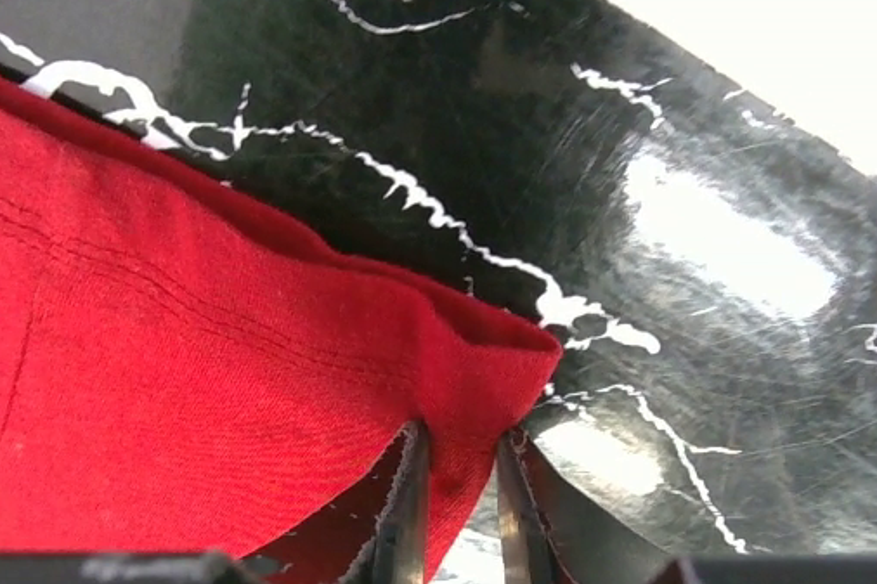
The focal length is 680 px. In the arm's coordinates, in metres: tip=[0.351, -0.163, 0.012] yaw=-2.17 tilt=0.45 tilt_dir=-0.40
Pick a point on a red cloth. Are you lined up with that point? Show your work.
Red cloth: pixel (153, 366)
Going straight down, the gripper lands at: (461, 440)
Gap right in the image ~ -0.068 m
Gap up in the image ~ 0.015 m
Image right, in the arm's axes = (cos(yaw), sin(yaw)) = (cos(-2.17), sin(-2.17)) = (-0.564, -0.826)
Image up, in the arm's axes = (-sin(yaw), cos(yaw)) = (0.826, -0.564)
Move = gap right * image right + gap up * image up = -0.068 * (-0.564, -0.826) + 0.015 * (0.826, -0.564) = (0.051, 0.048) m
New position = tip + move = (0.351, -0.163) + (0.051, 0.048) = (0.402, -0.115) m
Distance to move = sqrt(0.051**2 + 0.048**2) = 0.070 m
Lined up (within 0.02 m)? 0.070 >= 0.02, so no
